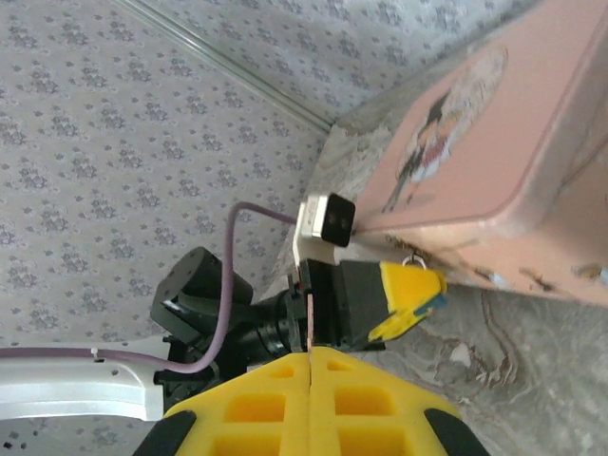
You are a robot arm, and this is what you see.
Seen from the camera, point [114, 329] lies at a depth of 73.1 cm.
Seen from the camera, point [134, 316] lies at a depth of 74.7 cm.
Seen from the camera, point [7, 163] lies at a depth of 67.0 cm.
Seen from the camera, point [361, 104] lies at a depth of 78.1 cm.
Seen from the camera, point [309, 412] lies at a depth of 6.3 cm.
